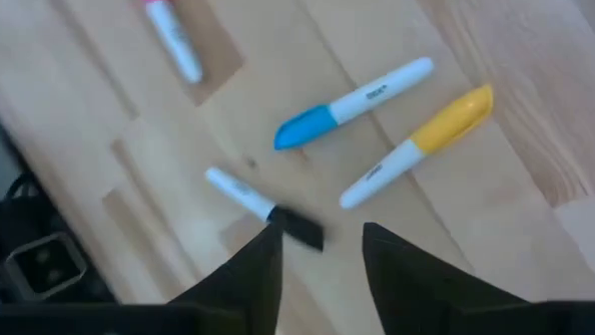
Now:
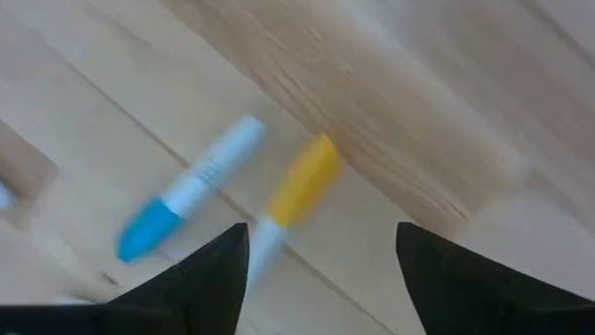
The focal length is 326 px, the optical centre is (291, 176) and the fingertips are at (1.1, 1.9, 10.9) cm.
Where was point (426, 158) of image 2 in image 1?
[568, 130]
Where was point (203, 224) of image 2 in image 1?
[347, 137]
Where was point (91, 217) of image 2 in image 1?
[257, 109]
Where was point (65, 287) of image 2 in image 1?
[214, 159]
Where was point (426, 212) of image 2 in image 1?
[548, 176]
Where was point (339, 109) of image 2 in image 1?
[503, 69]
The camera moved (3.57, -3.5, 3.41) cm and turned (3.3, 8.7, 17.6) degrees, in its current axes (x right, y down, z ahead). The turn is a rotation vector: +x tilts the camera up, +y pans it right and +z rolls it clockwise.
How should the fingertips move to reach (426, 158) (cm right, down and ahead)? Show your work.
Same point in image 1: (568, 130)
Lens distortion: small
Corrected for the turn = (568, 130) rotated by (-3.3, -8.7, -17.6) degrees = (470, 87)
Parallax in y = 87 - 158 = -71 px
Pixels from centre = 87 - 176 = -89 px
Depth = (focal length * move down - pixels from centre * move ahead) / parallax = (326 * (-3.5) - (-89) * 3.41) / (-71) = (-1141 - (-303.49)) / (-71) = -837.51 / (-71) = 11.8 cm
Right of the camera = (x - centre x) * depth / focal length = (426 - 291) * 11.8 / 326 = 4.9 cm
Down from the camera = (y - centre y) * depth / focal length = (158 - 176) * 11.8 / 326 = -0.7 cm
From the fingertips = (right, down, depth) - fingertips = (4.9, -0.7, 11.8) - (1.1, 1.9, 10.9) = (3.8, -2.6, 0.9) cm
Would the fingertips close on that exact spot? no
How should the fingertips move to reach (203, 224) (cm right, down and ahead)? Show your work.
Same point in image 1: (347, 137)
Lens distortion: small
Corrected for the turn = (347, 137) rotated by (-3.3, -8.7, -17.6) degrees = (286, 149)
Parallax in x = 286 - 203 = 83 px
Pixels from centre = 286 - 291 = -5 px
Depth = (focal length * move right - pixels from centre * move ahead) / parallax = (326 * 3.57 - (-5) * 3.41) / 83 = (1163.82 - (-17.05)) / 83 = 1180.87 / 83 = 14.2 cm
Right of the camera = (x - centre x) * depth / focal length = (203 - 291) * 14.2 / 326 = -3.8 cm
Down from the camera = (y - centre y) * depth / focal length = (224 - 176) * 14.2 / 326 = 2.1 cm
From the fingertips = (right, down, depth) - fingertips = (-3.8, 2.1, 14.2) - (1.1, 1.9, 10.9) = (-4.9, 0.2, 3.3) cm
Would the fingertips close on that exact spot? no
